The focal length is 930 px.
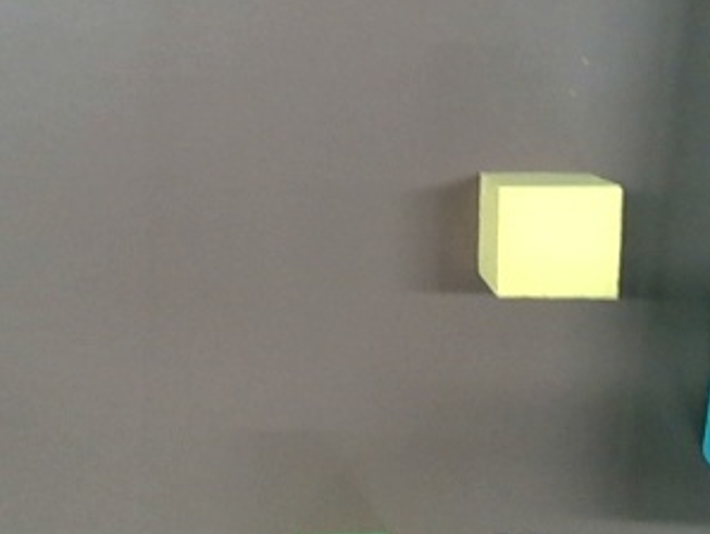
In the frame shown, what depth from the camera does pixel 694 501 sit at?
0.586 meters

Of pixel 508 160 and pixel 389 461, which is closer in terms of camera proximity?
pixel 508 160

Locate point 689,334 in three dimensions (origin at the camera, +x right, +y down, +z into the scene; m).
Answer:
(0.198, 0.040, 0.563)

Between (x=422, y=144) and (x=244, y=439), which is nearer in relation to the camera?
(x=422, y=144)

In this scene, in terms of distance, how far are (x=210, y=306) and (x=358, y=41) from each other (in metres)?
0.177

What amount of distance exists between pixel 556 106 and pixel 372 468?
0.243 m

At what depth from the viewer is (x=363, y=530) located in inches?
22.97

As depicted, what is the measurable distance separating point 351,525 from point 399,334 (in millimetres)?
126

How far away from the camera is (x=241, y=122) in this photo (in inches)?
20.68

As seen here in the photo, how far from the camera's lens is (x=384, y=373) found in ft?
1.841

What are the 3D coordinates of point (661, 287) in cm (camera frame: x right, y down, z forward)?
(17.9, 1.1, 55.6)

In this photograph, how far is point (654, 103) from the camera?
53.2 centimetres

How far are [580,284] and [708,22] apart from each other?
0.171 metres

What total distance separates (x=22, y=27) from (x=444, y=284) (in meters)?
0.286

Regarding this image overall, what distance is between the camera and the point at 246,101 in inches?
20.58

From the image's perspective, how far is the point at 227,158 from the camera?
53.0 centimetres

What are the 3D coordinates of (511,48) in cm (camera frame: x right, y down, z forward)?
(8.8, -12.4, 52.2)

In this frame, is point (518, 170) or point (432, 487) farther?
point (432, 487)

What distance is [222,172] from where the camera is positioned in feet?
1.743

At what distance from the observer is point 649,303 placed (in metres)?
0.558

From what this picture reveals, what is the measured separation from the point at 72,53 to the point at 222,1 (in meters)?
0.091
